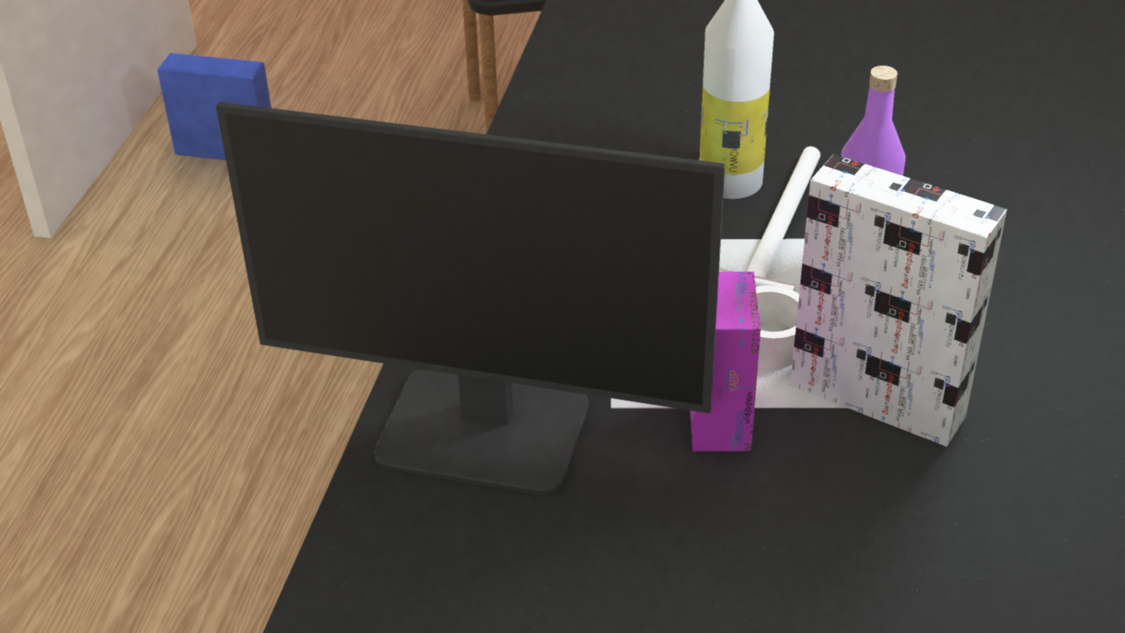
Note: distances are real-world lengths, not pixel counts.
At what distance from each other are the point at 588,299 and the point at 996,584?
1.685 feet

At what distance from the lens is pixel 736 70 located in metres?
2.038

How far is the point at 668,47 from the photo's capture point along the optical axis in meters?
2.477

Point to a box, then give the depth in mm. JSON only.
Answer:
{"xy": [732, 368], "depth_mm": 1713}

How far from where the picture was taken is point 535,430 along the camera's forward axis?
1.813m

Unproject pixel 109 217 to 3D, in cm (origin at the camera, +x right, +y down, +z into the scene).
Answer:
(-94.9, -20.8, 333.3)

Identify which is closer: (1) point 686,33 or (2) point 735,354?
(2) point 735,354

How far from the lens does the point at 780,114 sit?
7.631 feet

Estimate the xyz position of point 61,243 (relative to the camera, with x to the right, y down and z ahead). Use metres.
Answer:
(-1.029, -0.149, 3.266)

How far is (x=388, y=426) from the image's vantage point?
71.71 inches

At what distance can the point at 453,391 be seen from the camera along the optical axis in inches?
73.44

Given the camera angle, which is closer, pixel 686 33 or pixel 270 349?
pixel 686 33

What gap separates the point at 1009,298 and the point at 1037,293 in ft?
0.125

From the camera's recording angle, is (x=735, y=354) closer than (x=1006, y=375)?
Yes

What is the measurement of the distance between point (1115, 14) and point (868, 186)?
108.1cm

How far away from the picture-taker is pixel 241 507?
8.822 ft

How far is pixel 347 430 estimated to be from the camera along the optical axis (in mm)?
2828

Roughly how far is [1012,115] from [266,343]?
45.49 inches
